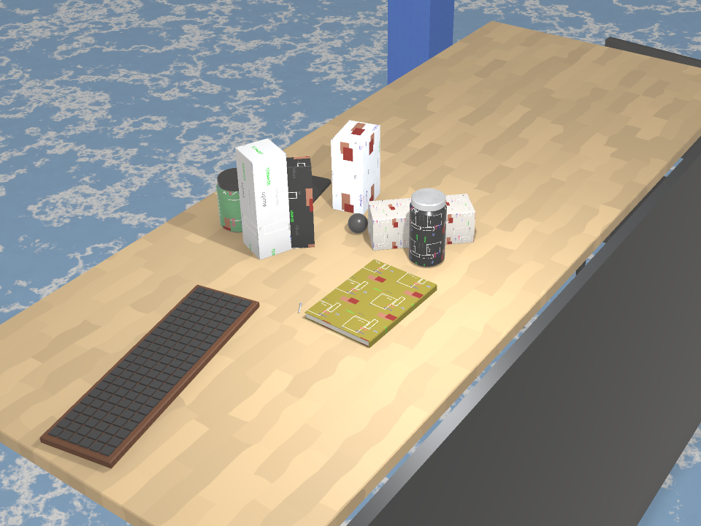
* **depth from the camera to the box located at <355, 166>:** 1.99 meters
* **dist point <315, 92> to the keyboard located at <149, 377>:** 3.28 meters
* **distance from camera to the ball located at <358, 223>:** 1.96 meters
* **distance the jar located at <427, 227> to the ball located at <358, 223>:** 0.18 meters
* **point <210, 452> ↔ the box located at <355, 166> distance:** 0.72 meters
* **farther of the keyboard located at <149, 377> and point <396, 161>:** point <396, 161>
